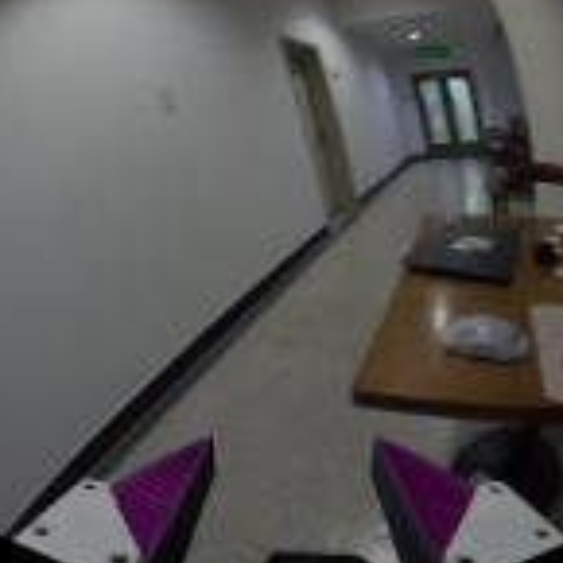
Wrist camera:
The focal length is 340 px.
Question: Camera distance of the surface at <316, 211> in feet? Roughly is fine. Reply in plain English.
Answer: Its depth is about 10 ft.

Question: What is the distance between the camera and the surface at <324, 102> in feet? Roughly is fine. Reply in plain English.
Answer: Looks like 11 ft.

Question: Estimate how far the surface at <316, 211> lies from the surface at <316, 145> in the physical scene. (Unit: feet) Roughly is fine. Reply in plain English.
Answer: About 3 ft apart.

